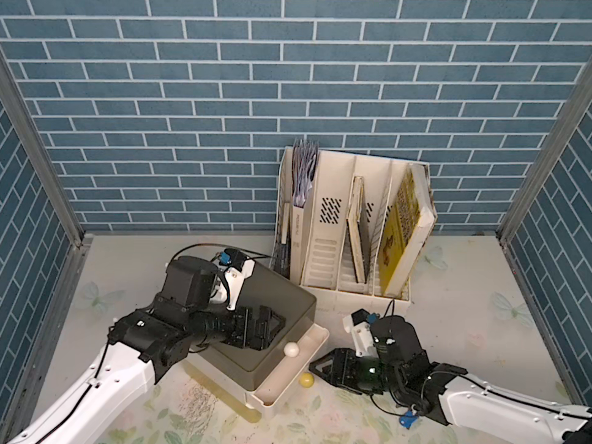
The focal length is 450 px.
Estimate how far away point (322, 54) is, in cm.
89.5
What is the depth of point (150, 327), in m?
0.56
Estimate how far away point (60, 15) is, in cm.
83.9
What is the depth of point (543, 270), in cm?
111.5
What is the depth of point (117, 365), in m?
0.51
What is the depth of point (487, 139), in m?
1.05
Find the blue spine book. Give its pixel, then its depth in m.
(289, 253), 0.946 m
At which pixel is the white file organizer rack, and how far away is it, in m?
(347, 226), 0.997 m
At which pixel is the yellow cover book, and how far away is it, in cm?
(412, 222), 92.1 cm
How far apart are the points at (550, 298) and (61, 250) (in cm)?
124.6
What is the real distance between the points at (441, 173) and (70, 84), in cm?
87.1
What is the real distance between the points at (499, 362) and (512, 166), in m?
0.48
